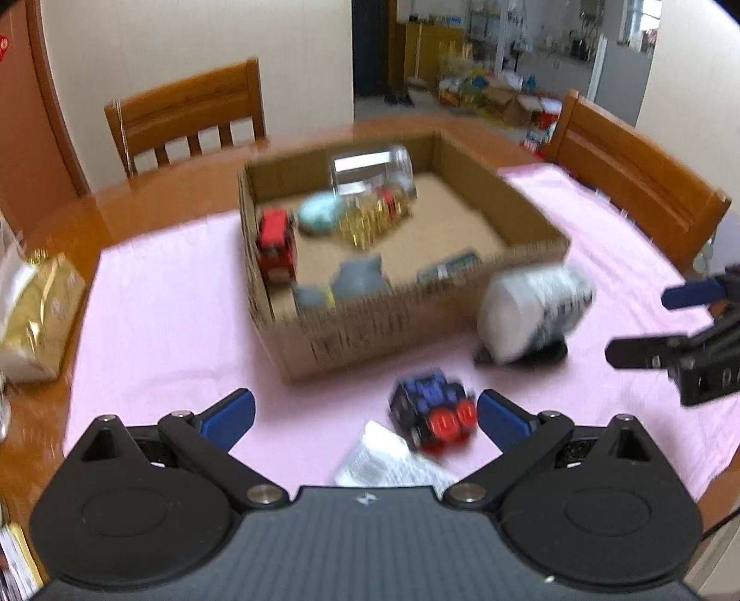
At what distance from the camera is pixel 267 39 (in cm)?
139.7

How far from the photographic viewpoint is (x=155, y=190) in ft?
1.50

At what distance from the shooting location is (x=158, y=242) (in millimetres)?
364

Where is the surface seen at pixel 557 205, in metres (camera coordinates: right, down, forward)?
(0.268, -0.149, 0.414)

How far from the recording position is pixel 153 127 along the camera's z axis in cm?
60.5

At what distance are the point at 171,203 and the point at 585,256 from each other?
1.817ft

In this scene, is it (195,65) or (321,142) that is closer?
(321,142)

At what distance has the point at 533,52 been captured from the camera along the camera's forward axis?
312.2 centimetres

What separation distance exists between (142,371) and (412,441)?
0.23 m

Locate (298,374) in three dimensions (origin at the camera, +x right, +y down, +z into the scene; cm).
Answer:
(-4.8, 4.4, 23.7)

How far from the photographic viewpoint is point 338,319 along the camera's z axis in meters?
0.21

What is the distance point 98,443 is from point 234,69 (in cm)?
84.3

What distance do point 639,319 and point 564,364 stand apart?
0.441 feet

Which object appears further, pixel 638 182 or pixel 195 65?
pixel 195 65

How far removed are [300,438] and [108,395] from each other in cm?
18.2

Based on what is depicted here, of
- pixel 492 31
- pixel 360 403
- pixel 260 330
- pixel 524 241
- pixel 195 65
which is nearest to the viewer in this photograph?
pixel 260 330

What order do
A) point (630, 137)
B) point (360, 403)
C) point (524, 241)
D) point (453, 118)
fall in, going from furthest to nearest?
point (453, 118)
point (630, 137)
point (524, 241)
point (360, 403)

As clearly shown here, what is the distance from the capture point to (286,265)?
0.911ft

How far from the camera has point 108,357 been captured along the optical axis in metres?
0.26

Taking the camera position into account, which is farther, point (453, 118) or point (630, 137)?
point (453, 118)

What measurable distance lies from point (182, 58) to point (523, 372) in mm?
2084

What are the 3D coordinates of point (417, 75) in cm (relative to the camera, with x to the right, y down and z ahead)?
(55.7, -253.7, 306.0)

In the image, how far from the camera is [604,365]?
256 millimetres
